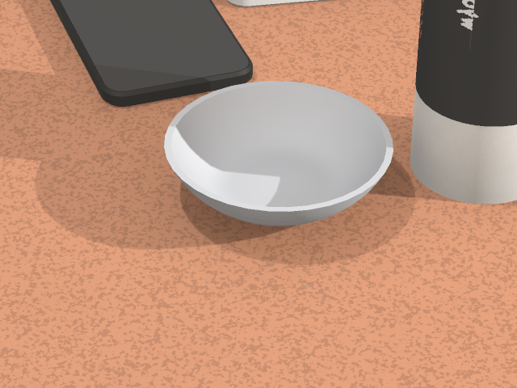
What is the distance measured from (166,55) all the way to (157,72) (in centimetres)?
1.5

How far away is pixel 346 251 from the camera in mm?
817

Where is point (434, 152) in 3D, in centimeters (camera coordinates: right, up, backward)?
(7.5, 1.8, -84.2)

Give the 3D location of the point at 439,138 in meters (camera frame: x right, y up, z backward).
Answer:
(0.076, 0.023, -0.836)

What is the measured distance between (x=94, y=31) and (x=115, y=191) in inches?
4.66

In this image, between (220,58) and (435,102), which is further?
(220,58)

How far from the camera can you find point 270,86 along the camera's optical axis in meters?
0.87

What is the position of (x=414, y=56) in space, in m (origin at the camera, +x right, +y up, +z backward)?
(0.074, 0.065, -0.940)

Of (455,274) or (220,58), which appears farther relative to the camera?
(220,58)

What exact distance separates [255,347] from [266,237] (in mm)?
71

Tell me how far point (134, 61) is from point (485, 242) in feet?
0.64

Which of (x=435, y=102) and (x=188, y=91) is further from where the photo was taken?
(x=188, y=91)

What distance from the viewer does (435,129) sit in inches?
32.87

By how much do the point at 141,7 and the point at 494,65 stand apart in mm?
219

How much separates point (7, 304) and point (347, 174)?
0.16 meters

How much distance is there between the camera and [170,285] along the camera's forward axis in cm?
79.8

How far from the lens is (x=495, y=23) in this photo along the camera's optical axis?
79.2cm

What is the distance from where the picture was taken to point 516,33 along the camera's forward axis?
2.611 ft

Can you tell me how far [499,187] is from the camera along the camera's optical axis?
0.84 meters

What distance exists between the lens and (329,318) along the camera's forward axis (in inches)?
30.80

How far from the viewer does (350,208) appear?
2.760 feet
